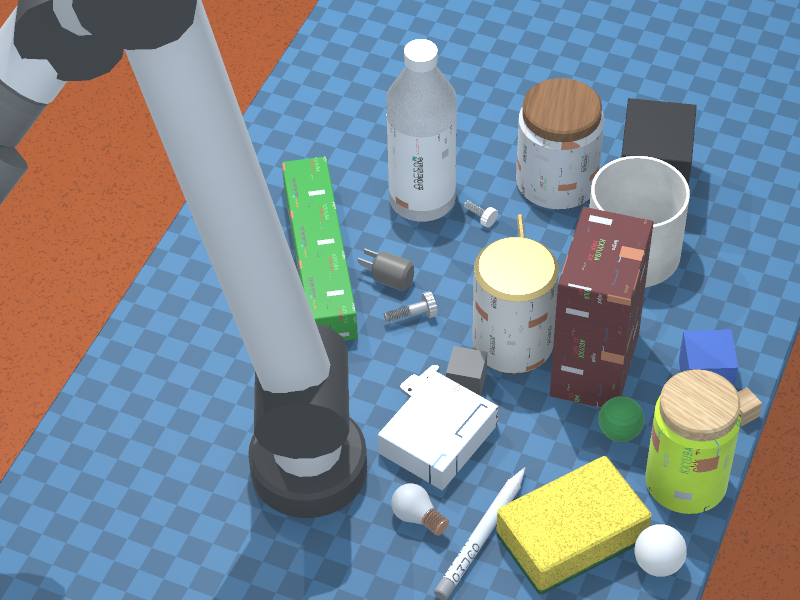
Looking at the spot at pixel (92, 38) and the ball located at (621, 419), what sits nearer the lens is the spot at pixel (92, 38).
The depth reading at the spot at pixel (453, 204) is one hundred eighty-five centimetres.
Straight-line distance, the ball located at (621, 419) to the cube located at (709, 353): eleven centimetres.
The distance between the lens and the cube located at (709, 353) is one hundred sixty-seven centimetres.
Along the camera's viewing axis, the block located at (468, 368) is one hundred sixty-eight centimetres out.
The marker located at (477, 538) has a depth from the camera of one hundred fifty-nine centimetres.
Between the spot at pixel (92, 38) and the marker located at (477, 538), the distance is fifty-five centimetres.
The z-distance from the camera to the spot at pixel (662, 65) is one hundred ninety-seven centimetres.
